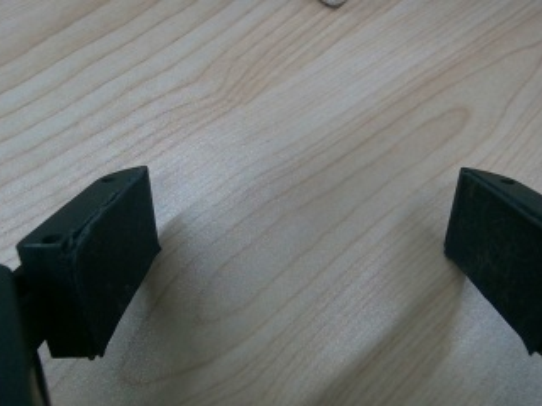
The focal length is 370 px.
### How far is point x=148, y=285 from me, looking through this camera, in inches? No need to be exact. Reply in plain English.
The estimated depth of point x=148, y=285 from the camera is 4 inches.

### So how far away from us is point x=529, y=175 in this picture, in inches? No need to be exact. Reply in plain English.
Seen from the camera, point x=529, y=175 lies at a depth of 4 inches.

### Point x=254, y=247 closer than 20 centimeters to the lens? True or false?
true

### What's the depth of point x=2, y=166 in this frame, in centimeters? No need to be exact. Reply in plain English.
The z-distance from the camera to point x=2, y=166 is 11 centimeters.

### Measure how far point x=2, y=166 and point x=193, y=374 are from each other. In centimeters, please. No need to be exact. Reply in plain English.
Point x=2, y=166 and point x=193, y=374 are 8 centimeters apart.

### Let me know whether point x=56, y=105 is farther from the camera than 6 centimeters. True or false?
true

